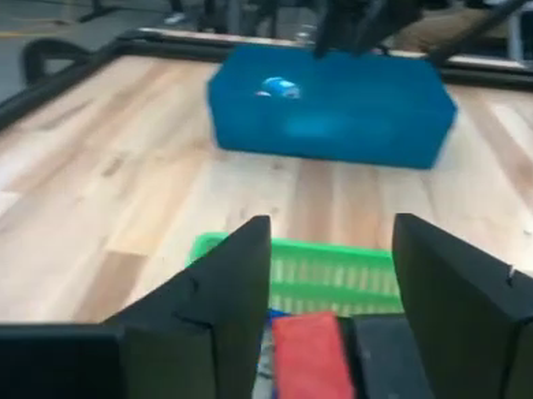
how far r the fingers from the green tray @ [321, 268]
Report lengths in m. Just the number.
0.163
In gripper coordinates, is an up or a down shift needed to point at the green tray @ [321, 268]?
down
